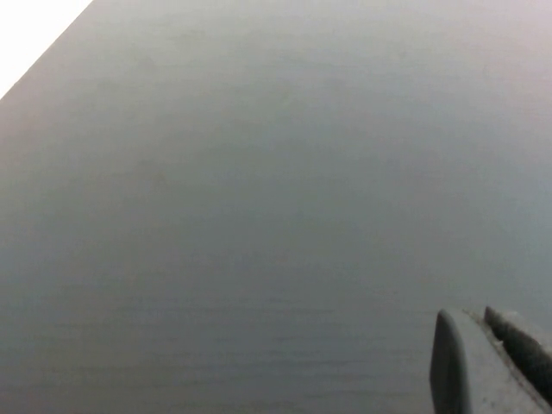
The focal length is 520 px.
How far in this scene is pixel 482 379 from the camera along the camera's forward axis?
83mm

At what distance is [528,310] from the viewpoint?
0.532ft

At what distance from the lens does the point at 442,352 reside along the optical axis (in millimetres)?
108

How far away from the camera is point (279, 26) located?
0.341m

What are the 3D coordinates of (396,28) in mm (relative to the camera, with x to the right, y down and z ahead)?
(79, -123, 352)

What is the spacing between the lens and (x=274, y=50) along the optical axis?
309mm

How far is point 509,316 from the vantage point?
0.107m

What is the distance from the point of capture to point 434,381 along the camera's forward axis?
0.116 meters

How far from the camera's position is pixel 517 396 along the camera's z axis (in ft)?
0.259

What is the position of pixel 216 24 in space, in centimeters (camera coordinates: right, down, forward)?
(-3.9, -12.2, 34.0)

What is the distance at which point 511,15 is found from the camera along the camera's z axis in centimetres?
38.7

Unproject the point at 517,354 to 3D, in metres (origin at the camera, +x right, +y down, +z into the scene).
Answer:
(0.044, 0.026, 0.096)
